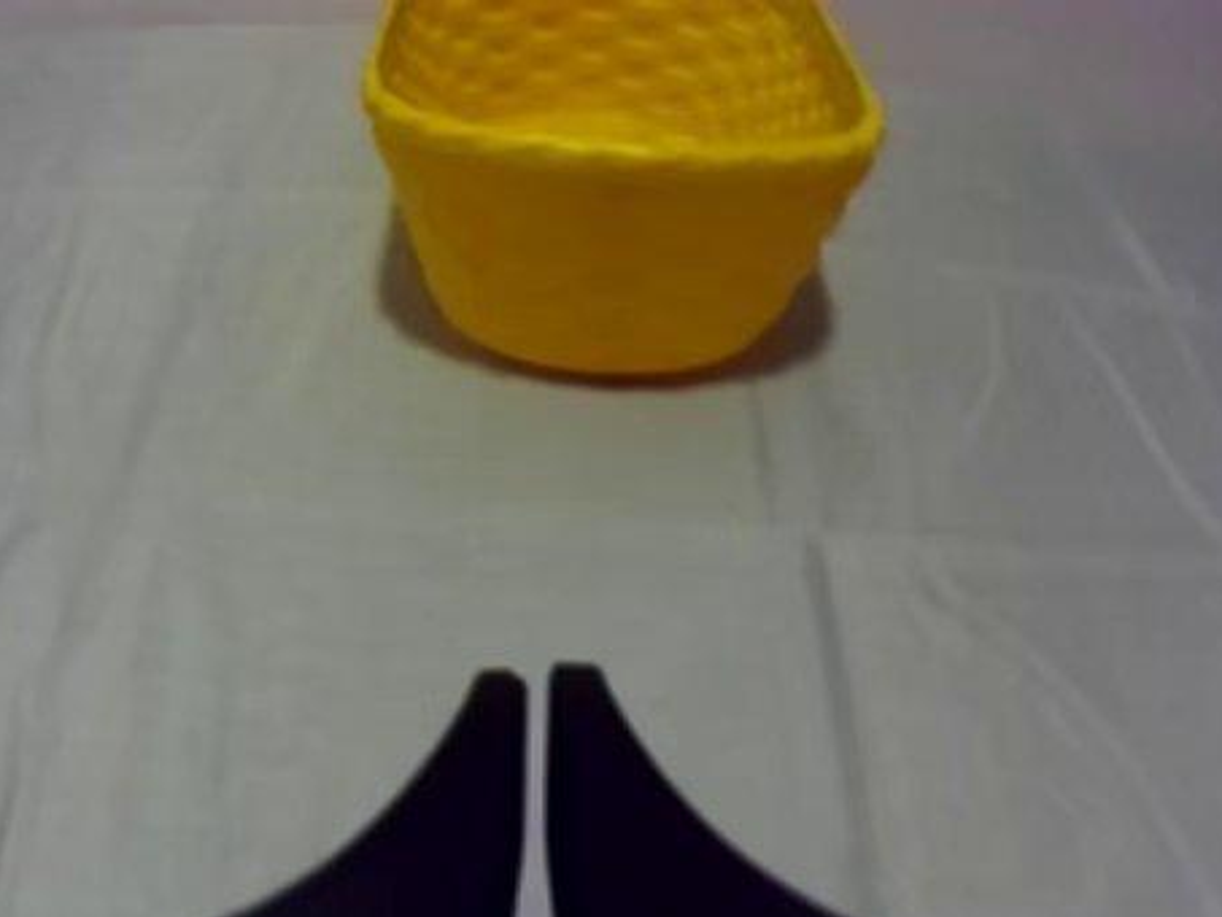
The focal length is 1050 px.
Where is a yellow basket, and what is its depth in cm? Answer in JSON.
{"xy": [589, 149], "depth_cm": 29.4}
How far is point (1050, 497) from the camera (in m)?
0.374
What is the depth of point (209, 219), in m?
0.430
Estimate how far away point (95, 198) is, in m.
0.435
